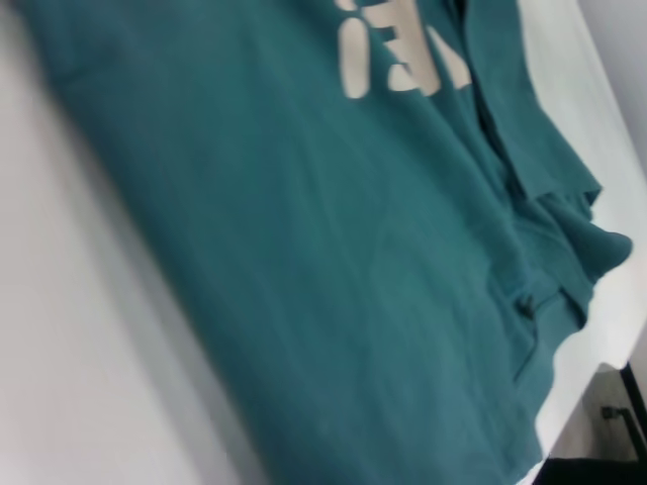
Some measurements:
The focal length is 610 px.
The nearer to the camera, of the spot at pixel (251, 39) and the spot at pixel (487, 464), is the spot at pixel (251, 39).
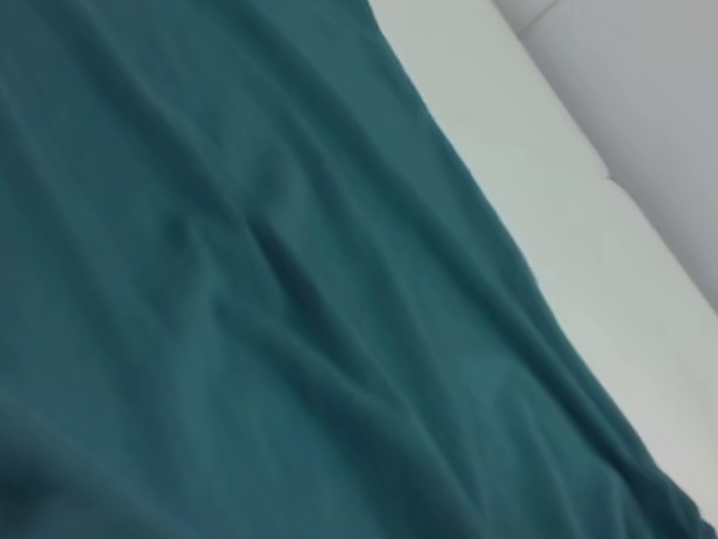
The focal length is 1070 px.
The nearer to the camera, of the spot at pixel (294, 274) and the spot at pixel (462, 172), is the spot at pixel (294, 274).
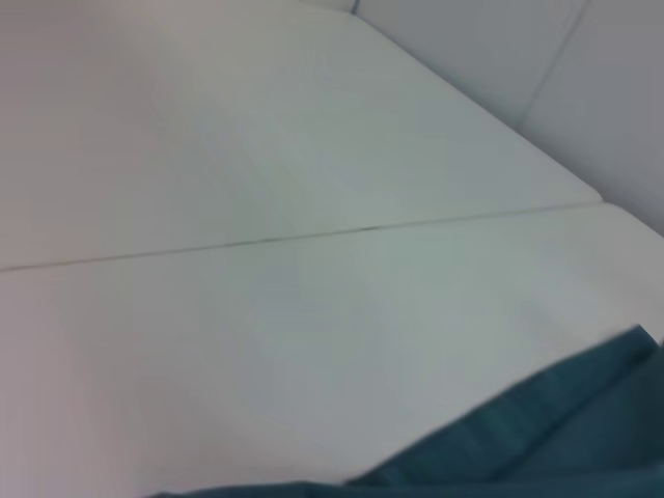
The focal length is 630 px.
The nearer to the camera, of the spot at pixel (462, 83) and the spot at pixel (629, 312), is the spot at pixel (629, 312).
